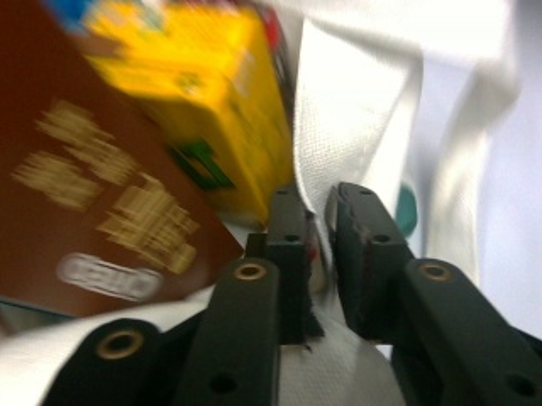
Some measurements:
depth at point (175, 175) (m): 0.121
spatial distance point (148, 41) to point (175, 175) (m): 0.043
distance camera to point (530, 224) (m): 0.172
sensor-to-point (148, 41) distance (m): 0.118
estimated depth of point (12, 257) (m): 0.084
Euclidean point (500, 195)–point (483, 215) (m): 0.015
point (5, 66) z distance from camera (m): 0.071
